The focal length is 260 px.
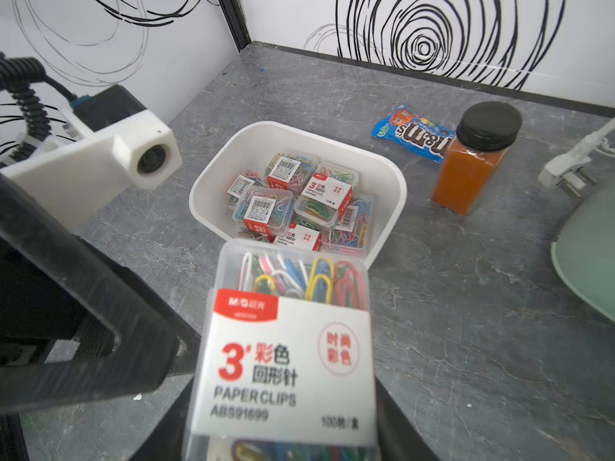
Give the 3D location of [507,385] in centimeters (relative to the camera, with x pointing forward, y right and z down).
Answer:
(23.6, 16.7, 12.2)

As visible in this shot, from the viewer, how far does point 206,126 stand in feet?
1.609

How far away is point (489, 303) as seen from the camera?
0.266m

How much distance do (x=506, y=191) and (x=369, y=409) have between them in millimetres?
329

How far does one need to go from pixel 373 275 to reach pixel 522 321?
0.433 ft

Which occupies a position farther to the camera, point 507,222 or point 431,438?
point 507,222

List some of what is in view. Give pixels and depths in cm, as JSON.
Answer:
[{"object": "storage box", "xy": [386, 192], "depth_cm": 29.8}]

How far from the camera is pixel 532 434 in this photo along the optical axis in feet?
0.720

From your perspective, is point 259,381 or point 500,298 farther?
point 500,298

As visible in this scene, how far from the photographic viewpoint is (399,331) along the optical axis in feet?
0.881

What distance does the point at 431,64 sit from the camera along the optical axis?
446 millimetres

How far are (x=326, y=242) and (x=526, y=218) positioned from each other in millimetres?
210

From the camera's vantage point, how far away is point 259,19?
583 mm

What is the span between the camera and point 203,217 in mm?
317

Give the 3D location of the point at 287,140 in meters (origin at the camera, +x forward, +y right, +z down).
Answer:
(0.352, -0.030, -0.115)

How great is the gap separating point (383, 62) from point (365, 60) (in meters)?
0.037

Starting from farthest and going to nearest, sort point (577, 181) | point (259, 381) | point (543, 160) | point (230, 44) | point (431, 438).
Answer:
point (230, 44)
point (543, 160)
point (577, 181)
point (431, 438)
point (259, 381)

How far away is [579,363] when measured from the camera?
0.769 ft
